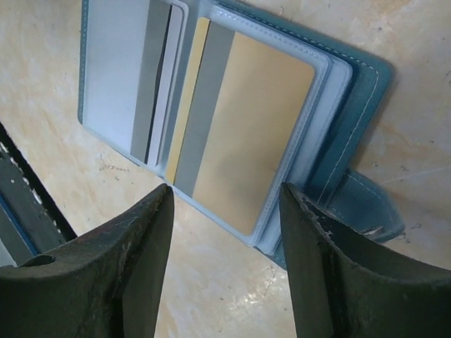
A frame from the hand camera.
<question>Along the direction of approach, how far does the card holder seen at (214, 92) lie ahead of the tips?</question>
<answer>approximately 3.3 centimeters</answer>
